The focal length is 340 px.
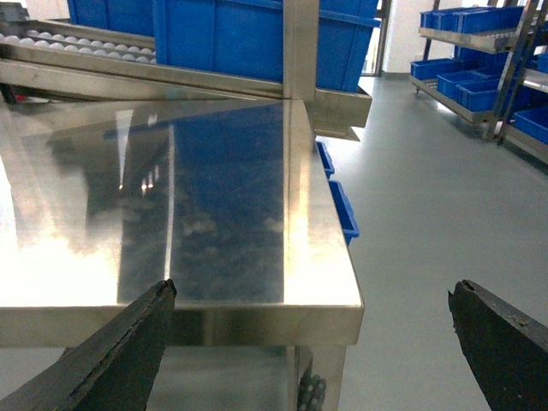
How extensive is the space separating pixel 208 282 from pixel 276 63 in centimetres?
63.3

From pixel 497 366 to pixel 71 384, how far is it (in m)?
0.093

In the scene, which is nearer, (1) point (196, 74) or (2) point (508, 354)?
(2) point (508, 354)

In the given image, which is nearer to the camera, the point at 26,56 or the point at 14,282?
the point at 14,282

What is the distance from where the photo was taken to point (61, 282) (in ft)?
0.763

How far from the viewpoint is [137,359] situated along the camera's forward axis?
0.081 m

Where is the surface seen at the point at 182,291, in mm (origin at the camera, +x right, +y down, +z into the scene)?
(-64, 52, 225)

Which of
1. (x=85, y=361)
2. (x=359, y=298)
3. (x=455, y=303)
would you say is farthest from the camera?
(x=359, y=298)

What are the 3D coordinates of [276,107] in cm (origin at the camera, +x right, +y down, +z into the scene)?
(-0.7, -19.8, 64.1)

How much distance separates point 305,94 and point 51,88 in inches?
20.36

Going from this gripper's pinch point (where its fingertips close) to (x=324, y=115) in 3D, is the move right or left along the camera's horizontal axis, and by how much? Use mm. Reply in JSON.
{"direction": "right", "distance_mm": 92}

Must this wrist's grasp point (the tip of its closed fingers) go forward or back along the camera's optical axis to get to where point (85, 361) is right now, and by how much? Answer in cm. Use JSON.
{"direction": "back", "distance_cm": 3.2}

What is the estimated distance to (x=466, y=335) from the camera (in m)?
0.094

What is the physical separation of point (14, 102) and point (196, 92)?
390mm

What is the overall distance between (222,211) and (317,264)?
11.3 cm

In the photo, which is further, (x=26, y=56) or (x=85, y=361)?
(x=26, y=56)

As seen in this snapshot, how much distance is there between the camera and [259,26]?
0.707m

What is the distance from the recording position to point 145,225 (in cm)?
29.5

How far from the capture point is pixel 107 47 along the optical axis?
1.001 metres

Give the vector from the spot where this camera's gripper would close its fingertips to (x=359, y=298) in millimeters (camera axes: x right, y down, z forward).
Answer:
(42, 32, 120)

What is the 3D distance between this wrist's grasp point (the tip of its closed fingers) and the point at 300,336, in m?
0.141

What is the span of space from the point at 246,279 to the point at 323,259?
0.194ft

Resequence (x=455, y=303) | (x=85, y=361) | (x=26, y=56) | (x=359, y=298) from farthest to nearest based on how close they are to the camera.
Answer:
(x=26, y=56)
(x=359, y=298)
(x=455, y=303)
(x=85, y=361)

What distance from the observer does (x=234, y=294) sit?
0.733 ft

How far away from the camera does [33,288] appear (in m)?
0.228

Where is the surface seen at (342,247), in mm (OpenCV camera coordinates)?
(48, 26, 268)

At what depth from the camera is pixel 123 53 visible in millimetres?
949
